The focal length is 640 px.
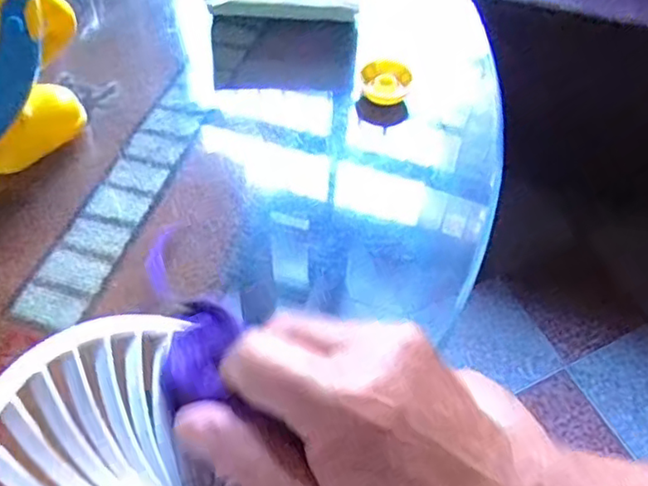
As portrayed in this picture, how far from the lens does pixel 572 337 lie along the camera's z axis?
103.2cm

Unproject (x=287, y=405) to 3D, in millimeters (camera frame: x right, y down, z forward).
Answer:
(-13, 57, 225)

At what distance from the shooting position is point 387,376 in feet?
0.744

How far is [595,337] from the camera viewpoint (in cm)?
102.8

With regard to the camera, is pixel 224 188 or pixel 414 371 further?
pixel 224 188

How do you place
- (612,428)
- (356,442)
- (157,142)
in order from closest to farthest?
(356,442) → (157,142) → (612,428)

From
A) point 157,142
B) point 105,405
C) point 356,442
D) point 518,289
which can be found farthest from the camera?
point 518,289

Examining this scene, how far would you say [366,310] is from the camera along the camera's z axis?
0.366 meters

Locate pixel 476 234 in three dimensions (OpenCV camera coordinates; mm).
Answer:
(94, -5, 393)

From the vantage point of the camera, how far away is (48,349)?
0.224m

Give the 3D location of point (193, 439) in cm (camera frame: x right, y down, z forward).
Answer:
(-4.7, 7.1, 23.0)

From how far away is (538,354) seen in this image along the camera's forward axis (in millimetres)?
1024

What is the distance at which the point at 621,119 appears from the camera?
0.854 m

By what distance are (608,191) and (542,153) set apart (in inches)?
4.74

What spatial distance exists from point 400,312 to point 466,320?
27.16 inches

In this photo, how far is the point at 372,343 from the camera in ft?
0.794

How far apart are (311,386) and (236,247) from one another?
0.181m

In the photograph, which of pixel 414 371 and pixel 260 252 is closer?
pixel 414 371

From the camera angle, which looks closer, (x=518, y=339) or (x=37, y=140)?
(x=37, y=140)

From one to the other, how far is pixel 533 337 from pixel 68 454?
92.8cm

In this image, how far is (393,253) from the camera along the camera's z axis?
1.242 ft

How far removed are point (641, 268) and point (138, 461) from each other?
3.449 ft

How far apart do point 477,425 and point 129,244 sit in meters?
0.237
